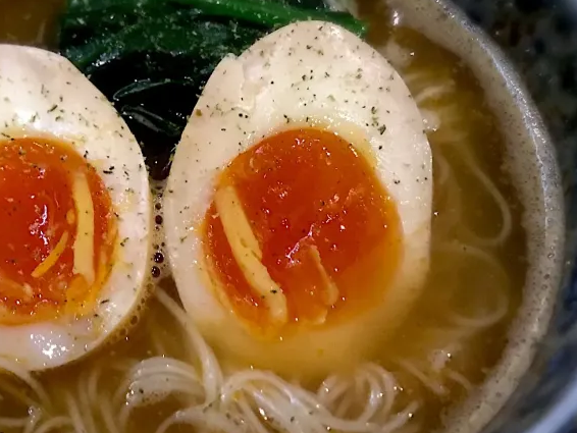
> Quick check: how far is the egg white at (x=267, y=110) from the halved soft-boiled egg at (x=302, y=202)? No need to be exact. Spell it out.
seventeen millimetres
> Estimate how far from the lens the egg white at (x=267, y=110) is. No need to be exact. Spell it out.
one hundred ninety-nine millimetres
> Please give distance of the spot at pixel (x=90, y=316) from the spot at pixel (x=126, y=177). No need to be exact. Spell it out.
twenty-three millimetres
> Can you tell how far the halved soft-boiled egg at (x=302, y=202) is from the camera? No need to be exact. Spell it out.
one hundred ninety-one millimetres
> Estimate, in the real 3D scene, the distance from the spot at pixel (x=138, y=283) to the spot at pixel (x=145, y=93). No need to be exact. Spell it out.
thirty-six millimetres
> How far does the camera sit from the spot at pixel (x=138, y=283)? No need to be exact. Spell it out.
one hundred ninety millimetres
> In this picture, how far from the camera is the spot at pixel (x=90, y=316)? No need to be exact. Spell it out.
one hundred eighty-eight millimetres
